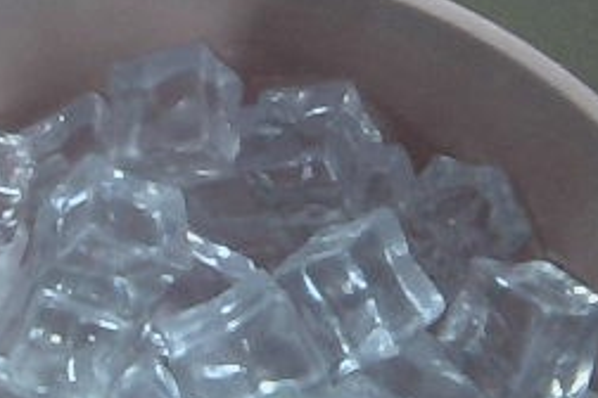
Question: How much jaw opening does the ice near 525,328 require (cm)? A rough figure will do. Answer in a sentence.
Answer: Edge to edge, the ice near 525,328 spans 3cm.

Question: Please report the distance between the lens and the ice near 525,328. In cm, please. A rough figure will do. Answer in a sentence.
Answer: Relative to the camera, the ice near 525,328 sits at a depth of 21cm.

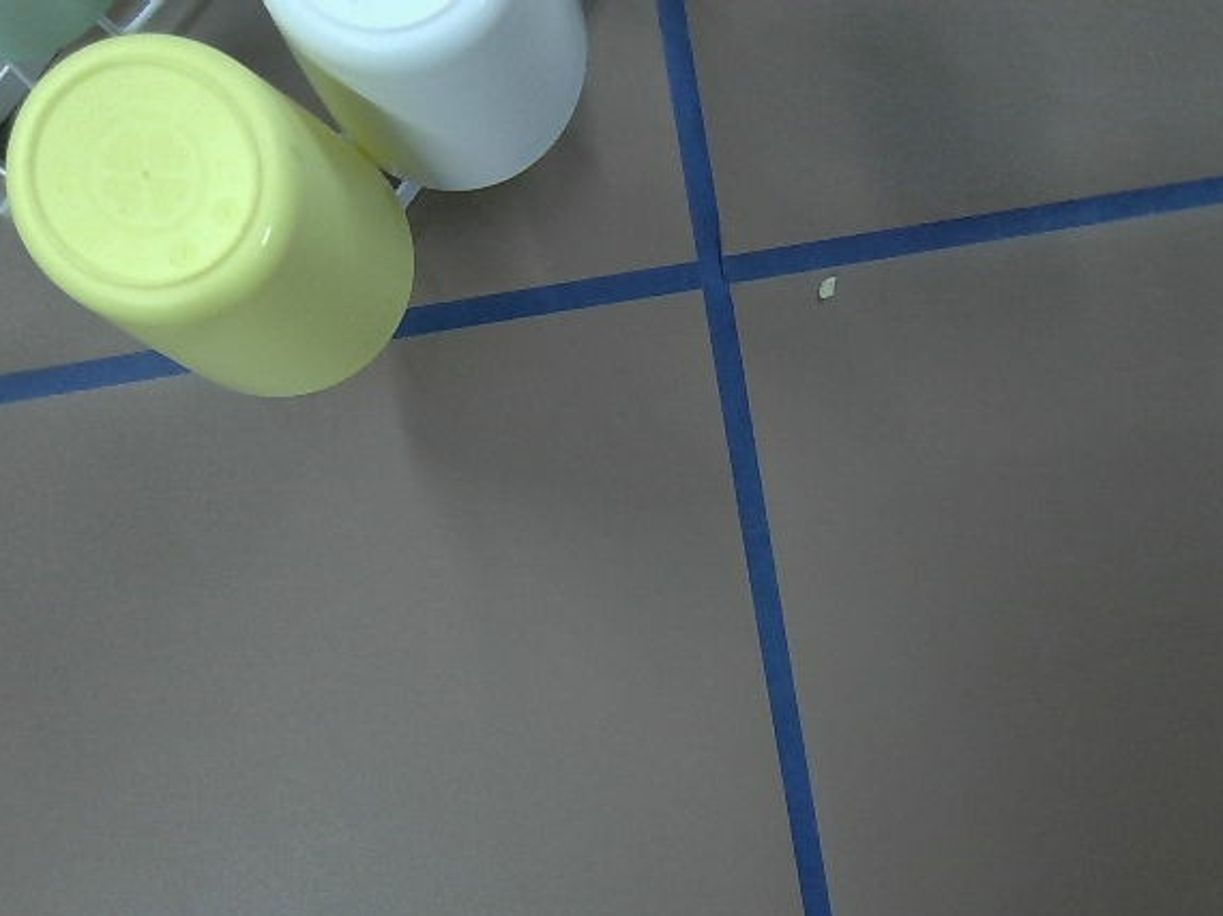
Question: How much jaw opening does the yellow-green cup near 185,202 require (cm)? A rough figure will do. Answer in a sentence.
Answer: Edge to edge, the yellow-green cup near 185,202 spans 6cm.

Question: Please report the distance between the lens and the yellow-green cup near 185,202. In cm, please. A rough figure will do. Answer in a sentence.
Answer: Relative to the camera, the yellow-green cup near 185,202 sits at a depth of 20cm.

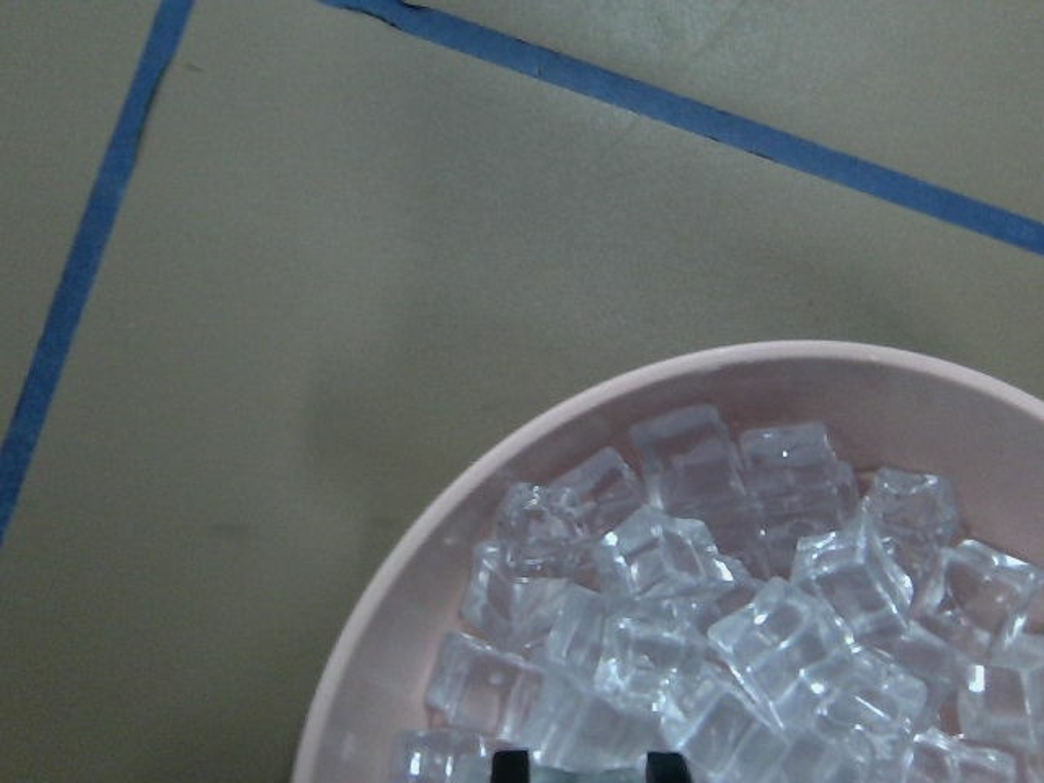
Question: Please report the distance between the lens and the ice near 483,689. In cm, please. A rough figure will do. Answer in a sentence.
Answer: Relative to the camera, the ice near 483,689 sits at a depth of 20cm.

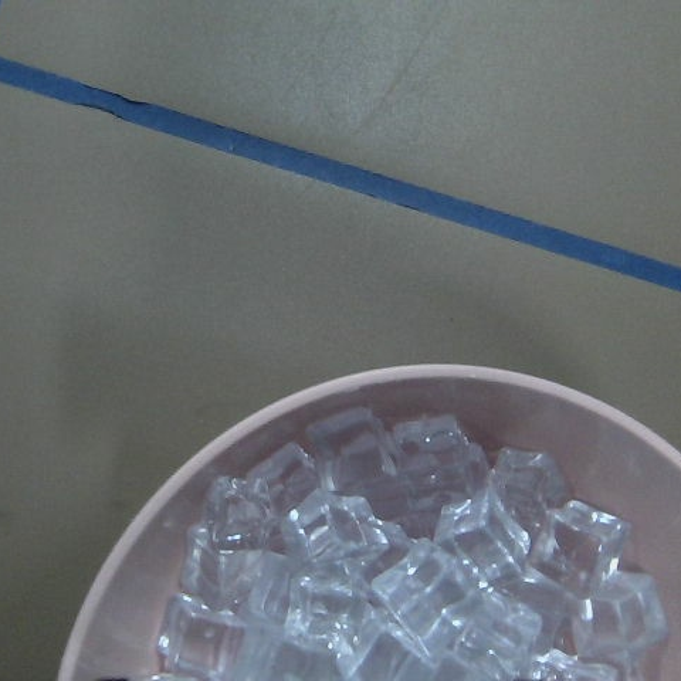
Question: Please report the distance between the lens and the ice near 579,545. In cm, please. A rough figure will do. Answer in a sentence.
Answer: Relative to the camera, the ice near 579,545 sits at a depth of 22cm.

